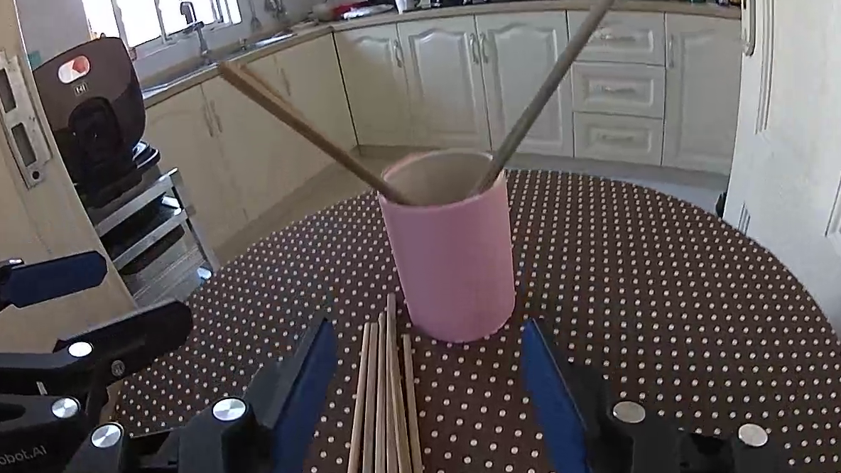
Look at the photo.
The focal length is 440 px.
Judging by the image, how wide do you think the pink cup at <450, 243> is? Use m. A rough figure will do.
0.07 meters
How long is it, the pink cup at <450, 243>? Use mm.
128 millimeters
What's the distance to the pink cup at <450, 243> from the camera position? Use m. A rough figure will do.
0.24 meters
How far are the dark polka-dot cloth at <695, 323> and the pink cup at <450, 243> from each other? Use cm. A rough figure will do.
18 centimeters
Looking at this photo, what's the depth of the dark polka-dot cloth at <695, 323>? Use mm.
256 millimeters
